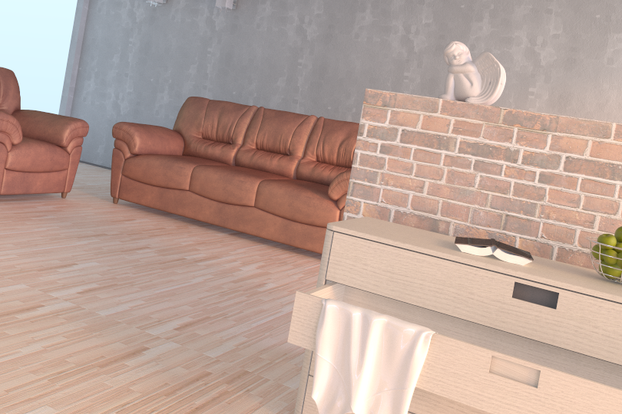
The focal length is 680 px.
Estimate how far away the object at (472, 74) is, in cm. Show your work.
Endpoints: (445, 79), (506, 79)
True span ≈ 21.1 cm
Apparent span = 506 - 445 = 61 px
Depth = focal length * true span / apparent span = 680 * 21.1 / 61 = 235.2 cm
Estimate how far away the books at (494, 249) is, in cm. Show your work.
Endpoints: (454, 240), (532, 257)
True span ≈ 22.8 cm
Apparent span = sqrt((532 - 454)^2 + (257 - 240)^2) = 80 px
Depth = focal length * true span / apparent span = 680 * 22.8 / 80 = 193.8 cm
